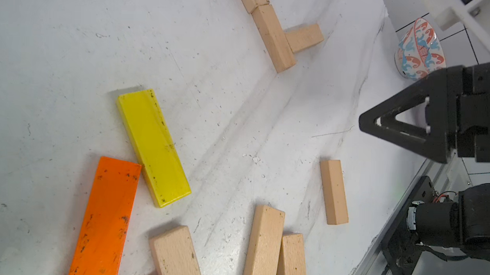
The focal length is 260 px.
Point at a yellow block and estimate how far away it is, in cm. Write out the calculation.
Location: (149, 133)
Edge pixels: (133, 92), (174, 201)
Apparent span = sqrt((174 - 133)^2 + (201 - 92)^2) = 116 px
Real span: about 8.8 cm
Distance = focal length * real span / apparent span = 260 * 8.8 / 116 = 19.7 cm
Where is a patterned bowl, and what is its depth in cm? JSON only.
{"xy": [419, 58], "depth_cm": 47.0}
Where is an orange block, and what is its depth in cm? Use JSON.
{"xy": [94, 269], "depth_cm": 17.5}
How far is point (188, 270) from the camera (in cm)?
20.9
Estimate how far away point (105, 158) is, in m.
0.191
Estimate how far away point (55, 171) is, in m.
0.184
